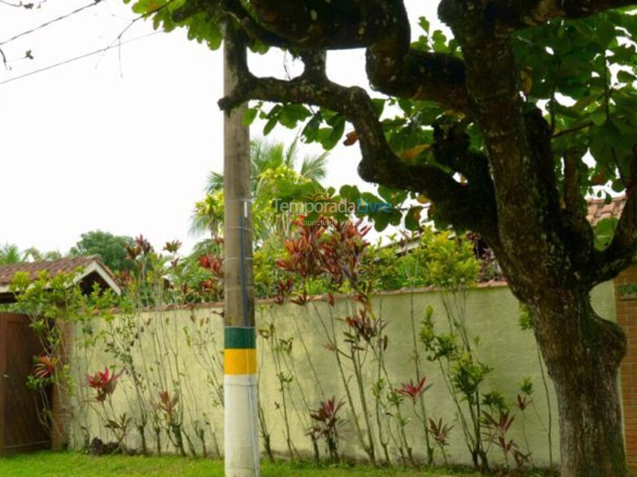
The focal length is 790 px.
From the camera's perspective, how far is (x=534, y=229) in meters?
3.32

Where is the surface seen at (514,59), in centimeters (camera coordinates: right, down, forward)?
(83, -76, 331)

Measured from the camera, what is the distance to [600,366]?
3411mm

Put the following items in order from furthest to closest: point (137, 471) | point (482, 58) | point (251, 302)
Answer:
point (137, 471) → point (251, 302) → point (482, 58)

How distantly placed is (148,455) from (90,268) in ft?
11.6

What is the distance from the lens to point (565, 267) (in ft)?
11.1

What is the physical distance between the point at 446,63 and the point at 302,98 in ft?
2.53

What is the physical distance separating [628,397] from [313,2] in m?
5.54

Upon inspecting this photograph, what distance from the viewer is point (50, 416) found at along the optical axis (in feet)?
34.7

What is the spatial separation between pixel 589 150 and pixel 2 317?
8.67 m

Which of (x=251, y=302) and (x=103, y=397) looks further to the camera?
(x=103, y=397)

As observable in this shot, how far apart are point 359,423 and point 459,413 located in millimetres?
1109

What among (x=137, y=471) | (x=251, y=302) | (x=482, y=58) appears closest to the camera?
(x=482, y=58)

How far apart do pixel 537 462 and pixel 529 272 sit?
4622 millimetres

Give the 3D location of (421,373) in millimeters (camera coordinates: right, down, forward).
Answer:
(1050, 1382, 8034)

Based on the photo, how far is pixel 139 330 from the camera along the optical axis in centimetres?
989

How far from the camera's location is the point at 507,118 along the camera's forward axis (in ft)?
10.6

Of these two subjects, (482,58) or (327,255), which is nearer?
(482,58)

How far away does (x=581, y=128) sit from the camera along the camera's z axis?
375 centimetres

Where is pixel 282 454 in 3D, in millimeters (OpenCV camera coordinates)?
(-400, 2402, 8737)

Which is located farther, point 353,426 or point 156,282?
point 156,282

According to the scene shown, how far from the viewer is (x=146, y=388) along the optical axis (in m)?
9.83

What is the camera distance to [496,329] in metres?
7.72
